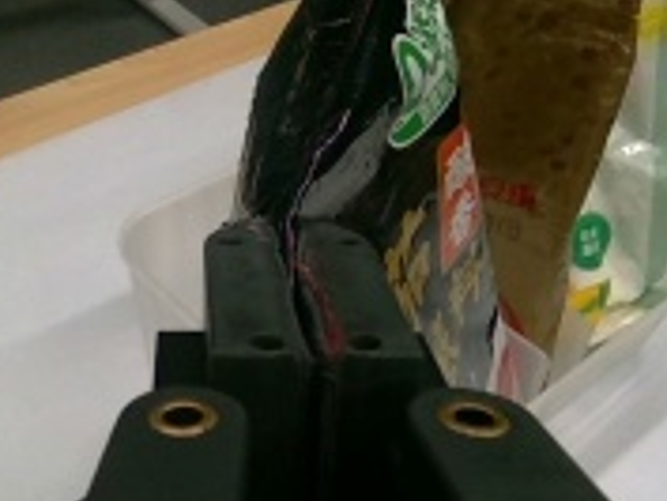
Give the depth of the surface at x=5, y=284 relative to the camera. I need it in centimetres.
39.7 centimetres
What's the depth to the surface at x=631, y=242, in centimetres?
38.2 centimetres
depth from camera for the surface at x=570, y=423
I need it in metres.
0.384 metres
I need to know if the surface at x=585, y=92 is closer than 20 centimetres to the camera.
no
